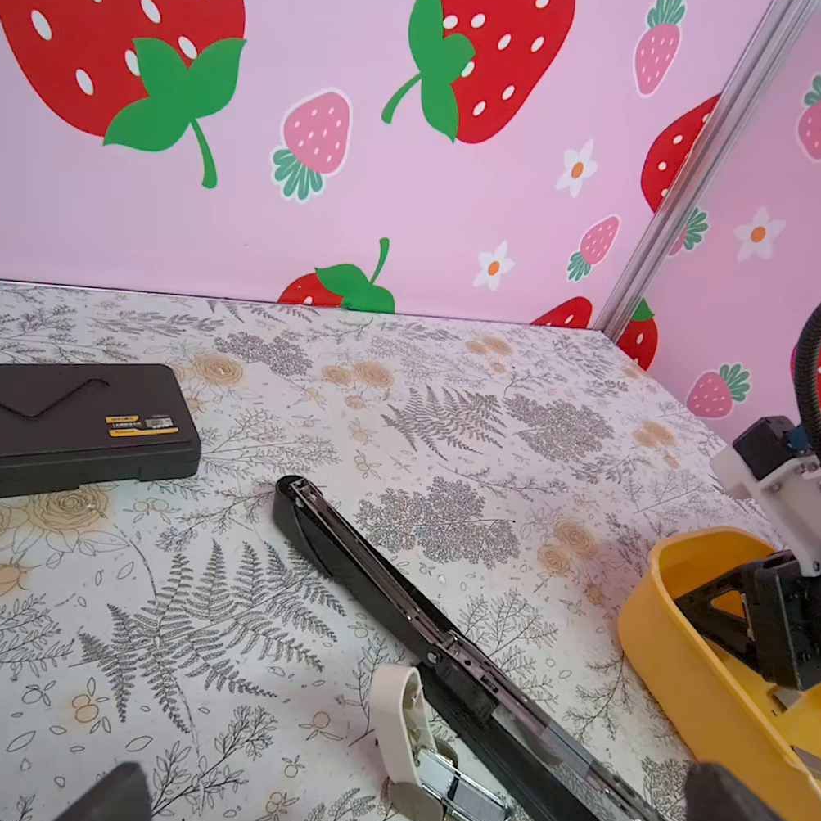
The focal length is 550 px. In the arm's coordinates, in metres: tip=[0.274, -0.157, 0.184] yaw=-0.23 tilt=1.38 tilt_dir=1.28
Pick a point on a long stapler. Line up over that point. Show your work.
Long stapler: at (584, 806)
Where the gripper would land: below the picture
Error right in the picture ≈ 0.136 m
Error up in the picture ≈ 0.077 m
Picture right, in the arm's axes = (cos(yaw), sin(yaw)) = (cos(-0.23), sin(-0.23)) = (0.974, -0.228)
Picture up, in the arm's axes = (-sin(yaw), cos(yaw)) = (0.228, 0.974)
Move = error right * picture right + error up * picture up = 0.136 * (0.974, -0.228) + 0.077 * (0.228, 0.974) = (0.150, 0.044) m
Goal = tip + move = (0.274, -0.157) + (0.150, 0.044) = (0.424, -0.113) m
Length of the move = sqrt(0.150^2 + 0.044^2) = 0.156 m
Lined up already (within 0.02 m)? 0.156 >= 0.02, so no
